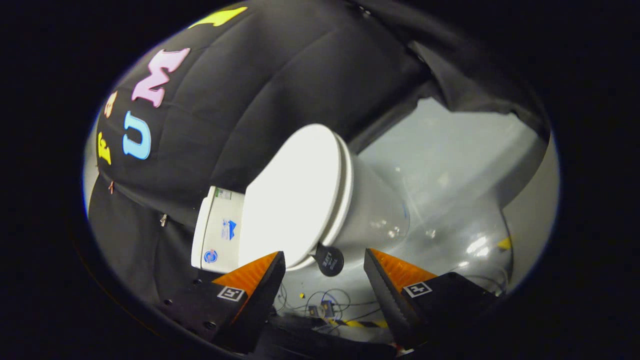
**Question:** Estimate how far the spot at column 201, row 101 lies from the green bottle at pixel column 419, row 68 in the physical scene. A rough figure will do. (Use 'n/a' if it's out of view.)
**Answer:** n/a

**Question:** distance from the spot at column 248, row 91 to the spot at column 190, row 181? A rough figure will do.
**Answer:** I get 71 centimetres.

